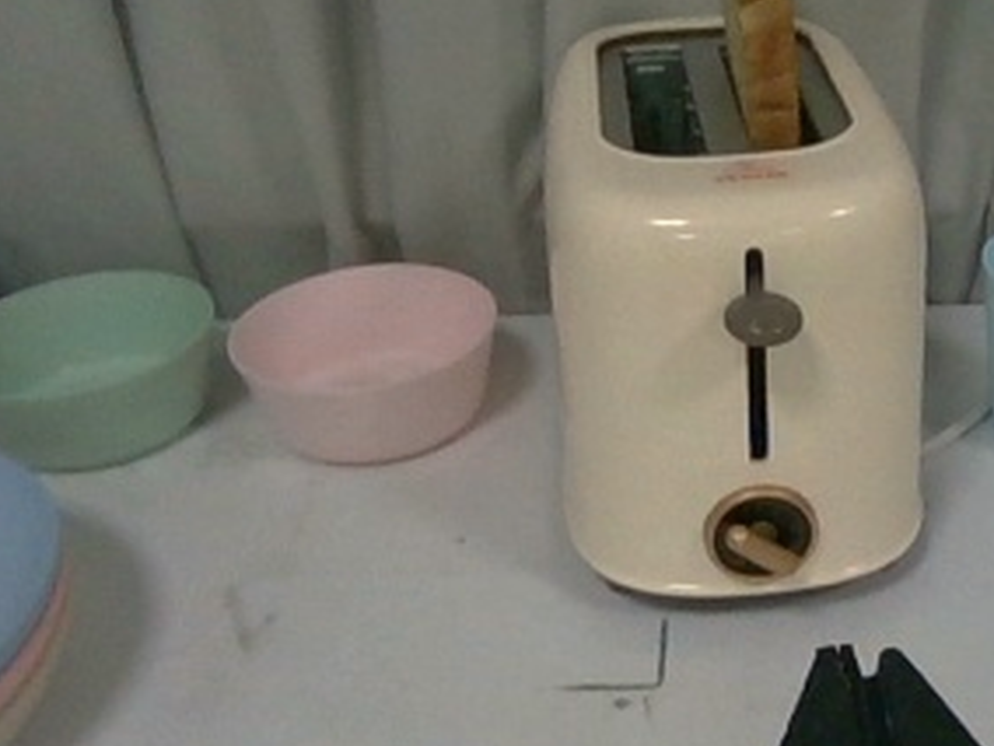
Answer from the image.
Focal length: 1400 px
9 centimetres wide hole, the pink bowl located at [358, 348] pass or not
No.
